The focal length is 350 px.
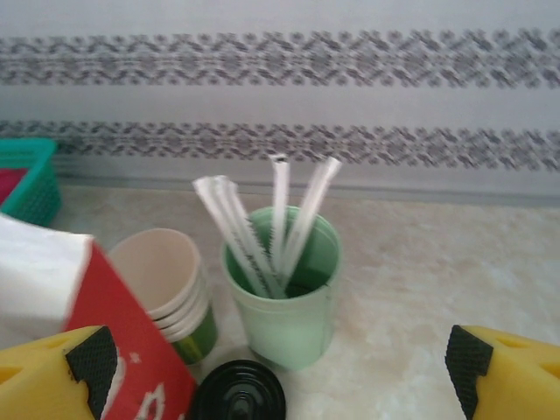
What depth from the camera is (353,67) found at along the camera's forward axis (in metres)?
0.446

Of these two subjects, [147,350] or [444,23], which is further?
[444,23]

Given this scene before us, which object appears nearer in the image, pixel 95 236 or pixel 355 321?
pixel 355 321

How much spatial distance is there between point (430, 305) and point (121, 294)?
36.0 centimetres

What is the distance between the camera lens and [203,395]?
0.331 metres

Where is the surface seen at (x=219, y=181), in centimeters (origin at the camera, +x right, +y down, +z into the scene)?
(-5.3, -2.8, 29.9)

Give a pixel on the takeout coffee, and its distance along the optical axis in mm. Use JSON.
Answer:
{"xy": [236, 394], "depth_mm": 342}

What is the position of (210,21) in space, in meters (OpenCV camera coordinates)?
(-0.087, -0.240, 0.427)

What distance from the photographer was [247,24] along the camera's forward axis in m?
0.424

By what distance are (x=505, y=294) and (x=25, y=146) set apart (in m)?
0.718

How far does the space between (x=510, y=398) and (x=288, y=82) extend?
460 mm

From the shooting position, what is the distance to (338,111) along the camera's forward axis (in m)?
0.494

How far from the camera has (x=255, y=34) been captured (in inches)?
16.99

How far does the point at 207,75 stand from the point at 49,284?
13.50 inches

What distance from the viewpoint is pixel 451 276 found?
0.446m

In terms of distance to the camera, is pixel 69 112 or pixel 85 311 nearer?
pixel 85 311

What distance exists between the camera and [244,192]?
593 mm

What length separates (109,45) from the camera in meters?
0.464
